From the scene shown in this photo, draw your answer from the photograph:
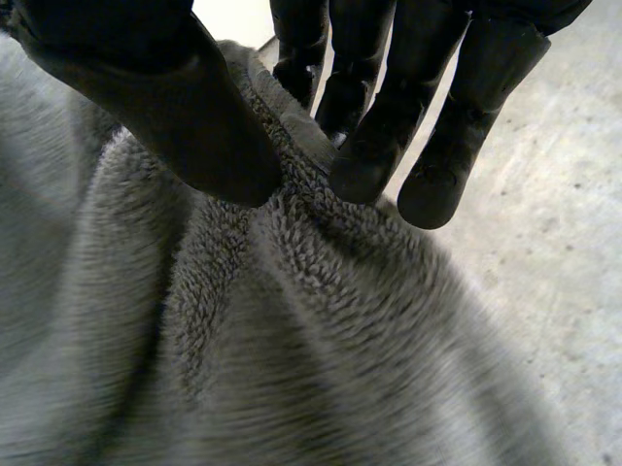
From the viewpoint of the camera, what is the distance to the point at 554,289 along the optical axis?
538 millimetres

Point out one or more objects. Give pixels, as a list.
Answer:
- towel [292, 340]

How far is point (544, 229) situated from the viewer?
0.58m

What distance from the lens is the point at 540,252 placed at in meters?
0.57

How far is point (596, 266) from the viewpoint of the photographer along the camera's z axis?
53.9cm

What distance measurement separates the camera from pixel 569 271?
1.787ft
